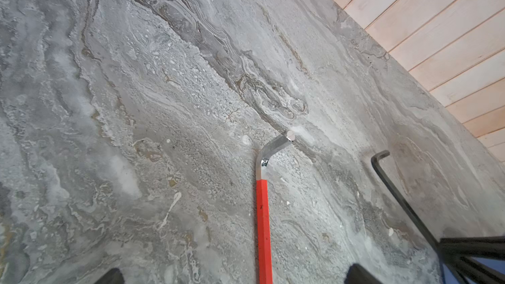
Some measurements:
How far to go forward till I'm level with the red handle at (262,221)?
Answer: 85 millimeters.
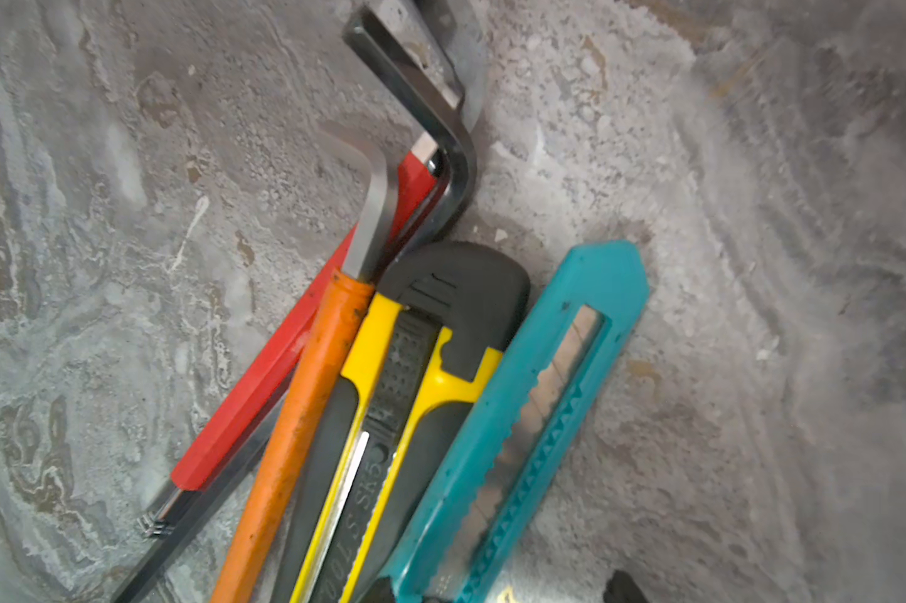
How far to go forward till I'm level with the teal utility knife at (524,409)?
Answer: 32 millimeters.
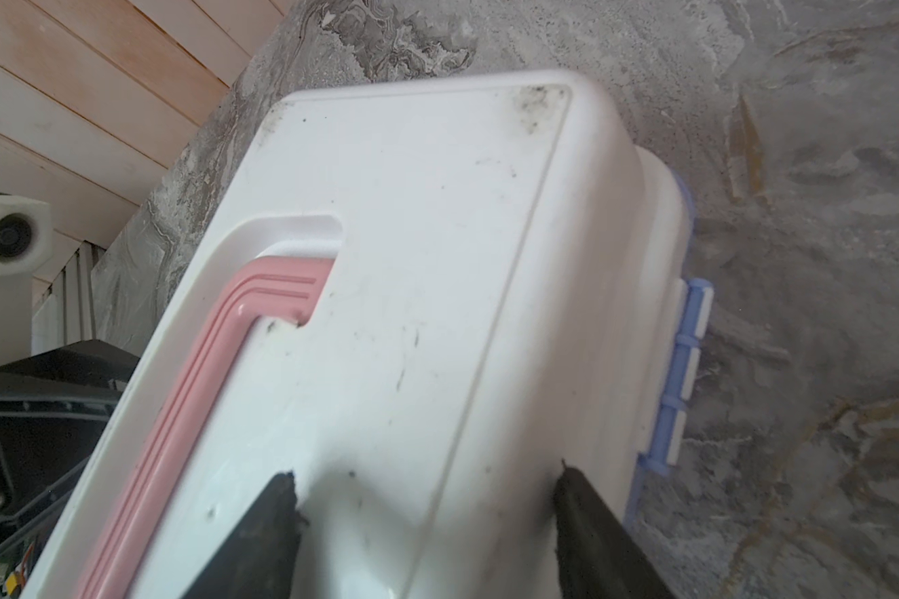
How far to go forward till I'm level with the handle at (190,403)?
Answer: 37 millimeters.
